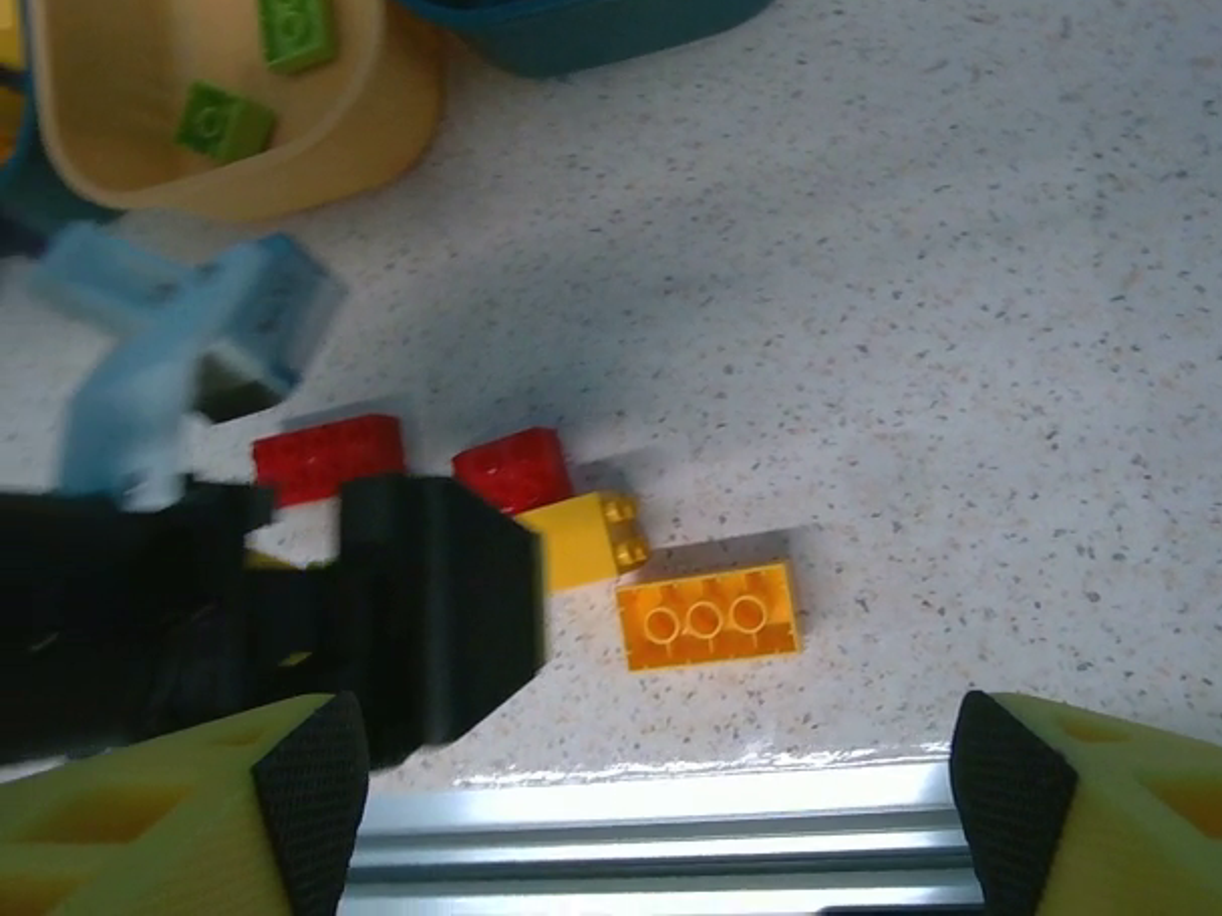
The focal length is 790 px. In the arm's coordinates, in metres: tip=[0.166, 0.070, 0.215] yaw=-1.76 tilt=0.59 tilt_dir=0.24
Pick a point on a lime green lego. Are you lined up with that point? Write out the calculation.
Lime green lego: pixel (296, 35)
Going straight down, the gripper lands at: (810, 572)
Error right in the image ≈ -0.217 m
Error up in the image ≈ 0.238 m
Image right, in the arm's axes = (cos(yaw), sin(yaw)) = (cos(-1.76), sin(-1.76)) = (-0.188, -0.982)
Image up, in the arm's axes = (-sin(yaw), cos(yaw)) = (0.982, -0.188)
Move = error right × image right + error up × image up = -0.217 × (-0.188, -0.982) + 0.238 × (0.982, -0.188) = (0.275, 0.168) m
Target = tip + move = (0.166, 0.070) + (0.275, 0.168) = (0.441, 0.238) m
Distance to move = √(0.275² + 0.168²) = 0.322 m
Lined up (within 0.02 m)? 0.322 ≥ 0.02, so no
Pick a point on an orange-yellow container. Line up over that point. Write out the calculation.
Orange-yellow container: pixel (131, 25)
Going straight down, the gripper lands at: (810, 572)
Error right in the image ≈ -0.299 m
Error up in the image ≈ 0.250 m
Image right, in the arm's axes = (cos(yaw), sin(yaw)) = (cos(-1.76), sin(-1.76)) = (-0.188, -0.982)
Image up, in the arm's axes = (-sin(yaw), cos(yaw)) = (0.982, -0.188)
Move = error right × image right + error up × image up = -0.299 × (-0.188, -0.982) + 0.250 × (0.982, -0.188) = (0.302, 0.247) m
Target = tip + move = (0.166, 0.070) + (0.302, 0.247) = (0.468, 0.317) m
Distance to move = √(0.302² + 0.247²) = 0.390 m
Lined up before the move (within 0.02 m)? 0.390 ≥ 0.02, so no
